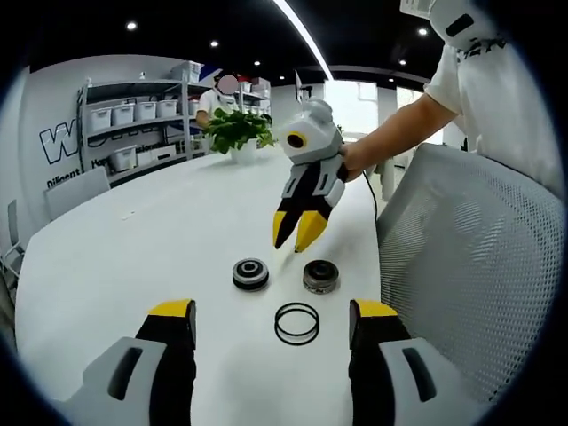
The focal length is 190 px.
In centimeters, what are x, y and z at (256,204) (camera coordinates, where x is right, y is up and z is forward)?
(-6.2, 2.9, 44.2)

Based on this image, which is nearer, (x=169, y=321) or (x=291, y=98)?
(x=169, y=321)

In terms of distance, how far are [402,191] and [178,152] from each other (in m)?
2.884

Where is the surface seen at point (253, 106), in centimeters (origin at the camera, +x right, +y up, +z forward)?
(-70.2, 268.5, 395.4)

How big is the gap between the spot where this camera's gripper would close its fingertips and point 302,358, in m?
0.070

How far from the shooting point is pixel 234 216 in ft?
1.283

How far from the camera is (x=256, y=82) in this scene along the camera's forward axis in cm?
378.6

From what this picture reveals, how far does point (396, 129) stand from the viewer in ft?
0.924

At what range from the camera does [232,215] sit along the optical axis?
0.395 meters

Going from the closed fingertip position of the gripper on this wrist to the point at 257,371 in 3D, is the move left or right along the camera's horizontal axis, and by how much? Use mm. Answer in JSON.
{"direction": "left", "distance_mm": 24}

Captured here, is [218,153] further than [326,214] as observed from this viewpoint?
Yes

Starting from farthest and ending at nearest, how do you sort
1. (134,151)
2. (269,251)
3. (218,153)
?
(134,151) > (218,153) > (269,251)

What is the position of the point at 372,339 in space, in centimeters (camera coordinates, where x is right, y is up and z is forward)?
(4.1, -5.6, 6.6)

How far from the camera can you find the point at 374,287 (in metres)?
0.202

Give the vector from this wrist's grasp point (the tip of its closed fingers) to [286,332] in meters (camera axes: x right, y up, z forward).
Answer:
(0.000, -0.052, 0.040)

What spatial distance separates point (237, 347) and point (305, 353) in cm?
6.3

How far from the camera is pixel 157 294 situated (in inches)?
7.48

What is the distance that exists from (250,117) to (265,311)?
90.9cm

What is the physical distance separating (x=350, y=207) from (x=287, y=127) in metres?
0.262

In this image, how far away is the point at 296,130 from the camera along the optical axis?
0.222 m

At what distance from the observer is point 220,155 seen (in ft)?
4.293

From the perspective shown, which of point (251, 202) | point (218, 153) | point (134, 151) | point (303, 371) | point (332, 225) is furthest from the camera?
point (134, 151)

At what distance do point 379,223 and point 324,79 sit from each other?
19.226 ft

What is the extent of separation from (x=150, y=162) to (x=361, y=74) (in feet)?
18.050

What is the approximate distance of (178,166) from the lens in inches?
41.65

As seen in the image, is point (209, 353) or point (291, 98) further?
point (291, 98)

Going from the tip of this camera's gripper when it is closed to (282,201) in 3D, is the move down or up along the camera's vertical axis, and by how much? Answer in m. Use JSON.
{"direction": "up", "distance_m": 0.081}
